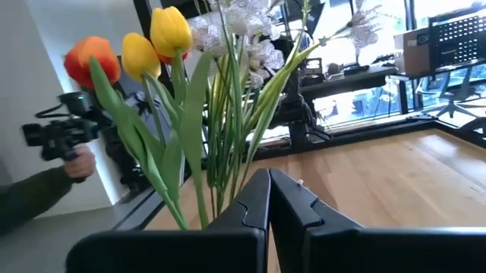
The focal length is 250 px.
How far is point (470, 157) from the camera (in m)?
0.49
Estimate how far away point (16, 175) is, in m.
2.47
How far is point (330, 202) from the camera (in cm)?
45.9
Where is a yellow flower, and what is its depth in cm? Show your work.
Pixel: (171, 36)
Endpoints: (150, 32), (190, 32)
Size in the image = 190 - 150 = 40 px
Physical size ≈ 3.5 cm
Depth = focal length × physical size / size in the image = 250 × 3.5 / 40 = 21.9 cm
